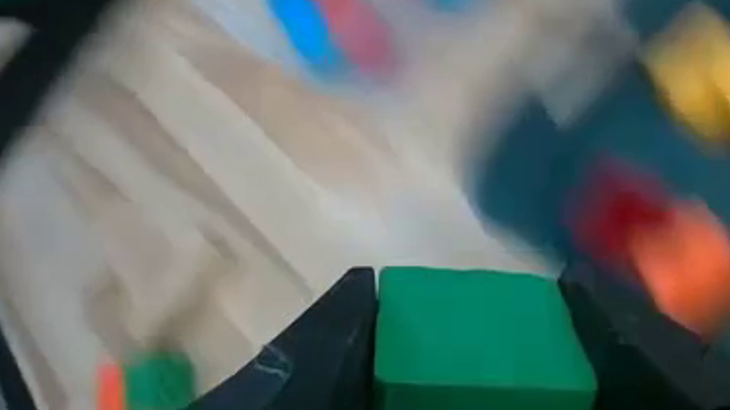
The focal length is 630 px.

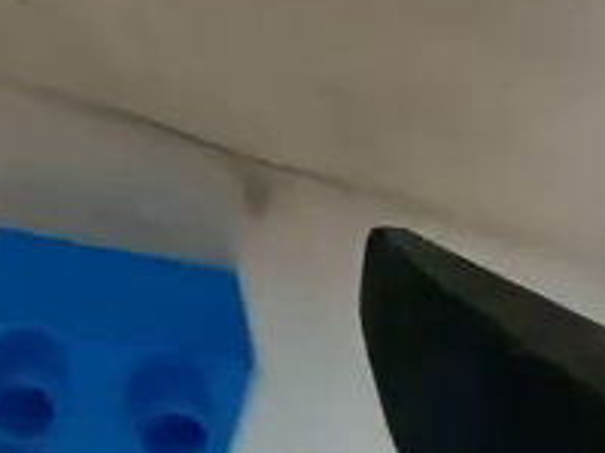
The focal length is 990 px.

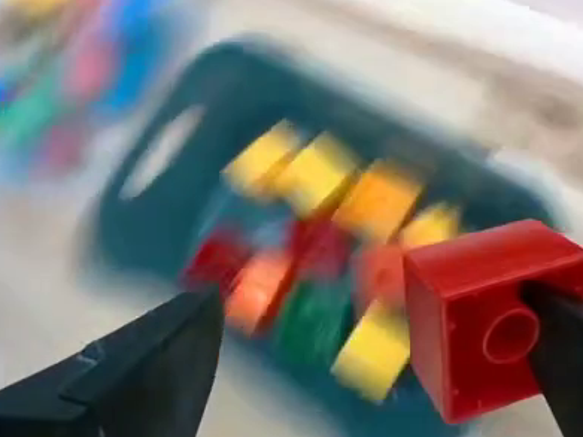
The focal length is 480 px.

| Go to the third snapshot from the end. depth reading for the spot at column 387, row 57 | 36.5 centimeters |
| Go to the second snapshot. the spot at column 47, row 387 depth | 10.2 centimeters |
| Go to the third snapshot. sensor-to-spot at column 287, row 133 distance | 25.6 centimeters |
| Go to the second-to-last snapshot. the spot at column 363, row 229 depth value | 12.6 centimeters |
